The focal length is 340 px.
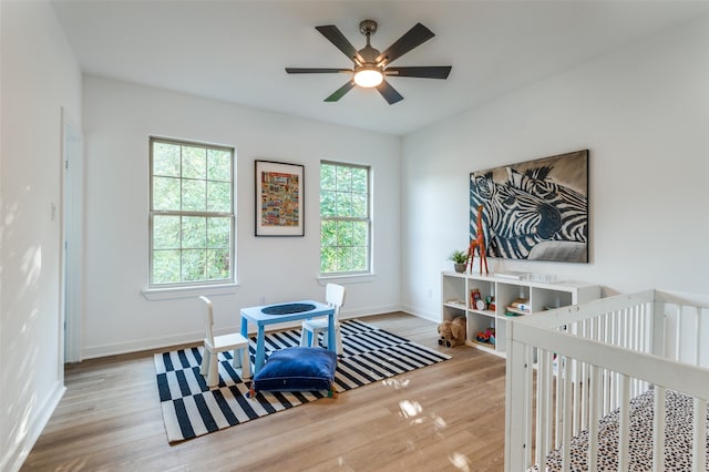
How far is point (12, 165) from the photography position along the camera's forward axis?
5.62 feet

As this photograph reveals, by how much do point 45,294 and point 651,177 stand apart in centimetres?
445

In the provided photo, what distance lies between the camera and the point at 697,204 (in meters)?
2.39

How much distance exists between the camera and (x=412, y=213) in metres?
5.02

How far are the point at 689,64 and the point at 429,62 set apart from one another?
6.12 feet

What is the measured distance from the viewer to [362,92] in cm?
363

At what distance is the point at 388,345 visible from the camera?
360 centimetres

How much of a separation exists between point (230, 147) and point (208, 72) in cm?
95

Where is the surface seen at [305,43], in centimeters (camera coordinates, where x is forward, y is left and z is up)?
(272, 40, 155)

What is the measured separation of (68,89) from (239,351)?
8.33 ft

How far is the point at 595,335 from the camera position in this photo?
1784 millimetres

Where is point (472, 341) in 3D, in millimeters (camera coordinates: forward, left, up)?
(3643, -1274, -1142)

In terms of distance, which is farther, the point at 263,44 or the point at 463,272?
the point at 463,272

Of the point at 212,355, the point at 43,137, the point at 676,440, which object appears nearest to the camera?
the point at 676,440

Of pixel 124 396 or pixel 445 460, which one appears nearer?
pixel 445 460

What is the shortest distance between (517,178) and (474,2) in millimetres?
1846

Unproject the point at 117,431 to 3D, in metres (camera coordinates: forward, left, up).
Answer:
(2.07, 1.45, -1.20)

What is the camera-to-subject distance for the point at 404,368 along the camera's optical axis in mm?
3014

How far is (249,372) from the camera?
2.81 metres

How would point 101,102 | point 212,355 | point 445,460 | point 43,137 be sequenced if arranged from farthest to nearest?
1. point 101,102
2. point 212,355
3. point 43,137
4. point 445,460

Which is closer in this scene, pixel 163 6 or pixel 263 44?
pixel 163 6

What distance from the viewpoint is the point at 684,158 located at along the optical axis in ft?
8.07

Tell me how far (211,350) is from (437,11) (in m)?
2.96
